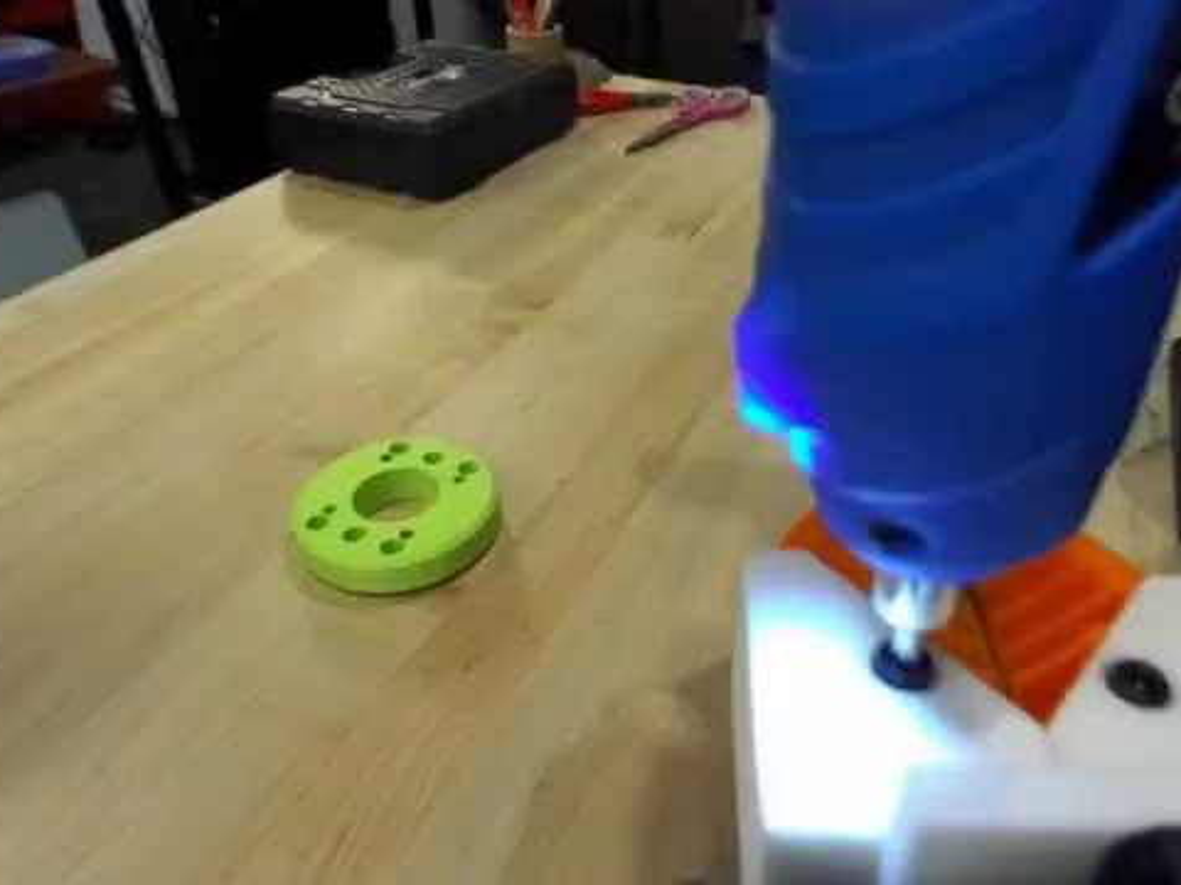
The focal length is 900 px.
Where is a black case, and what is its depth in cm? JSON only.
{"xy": [429, 111], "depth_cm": 70.5}
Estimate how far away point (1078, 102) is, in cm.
9.3
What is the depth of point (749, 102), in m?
0.924
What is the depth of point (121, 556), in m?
0.393
